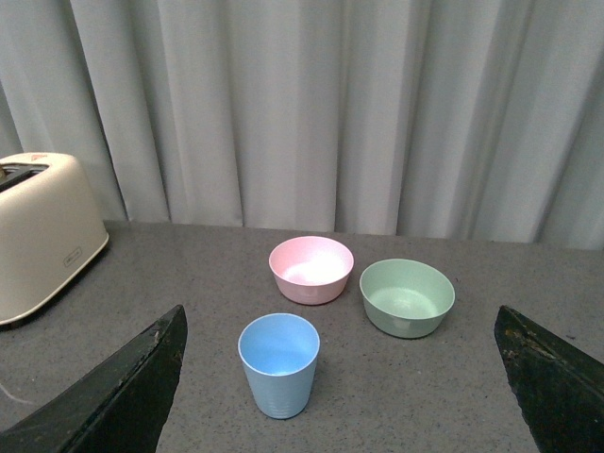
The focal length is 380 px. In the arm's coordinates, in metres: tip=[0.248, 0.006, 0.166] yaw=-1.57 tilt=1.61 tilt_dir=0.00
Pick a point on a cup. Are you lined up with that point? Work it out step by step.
Cup: pixel (279, 343)
Spot straight below the gripper: below the image
Offset right in the image ≈ -0.039 m
Offset up in the image ≈ 0.221 m
Image right, in the arm's axes = (cos(yaw), sin(yaw)) = (cos(-1.57), sin(-1.57)) = (0.001, -1.000)
Image up, in the arm's axes = (-sin(yaw), cos(yaw)) = (1.000, 0.001)
Move = offset right · image right + offset up · image up = -0.039 · (0.001, -1.000) + 0.221 · (1.000, 0.001) = (0.221, 0.039) m
Goal = tip + move = (0.248, 0.006) + (0.221, 0.039) = (0.469, 0.045) m
Distance to move = √(0.221² + 0.039²) = 0.224 m
Lined up (within 0.02 m)? 0.224 ≥ 0.02, so no
